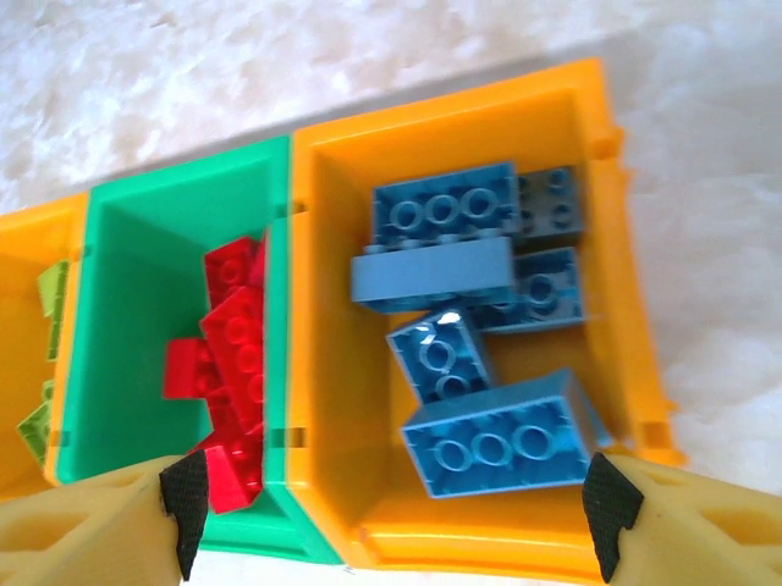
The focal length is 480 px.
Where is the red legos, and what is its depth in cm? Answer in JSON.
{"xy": [238, 342], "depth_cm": 22.8}
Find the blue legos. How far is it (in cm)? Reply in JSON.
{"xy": [489, 446], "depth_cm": 17.4}
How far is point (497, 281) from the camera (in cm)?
17.6
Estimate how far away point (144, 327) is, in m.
0.251
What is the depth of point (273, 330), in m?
0.185
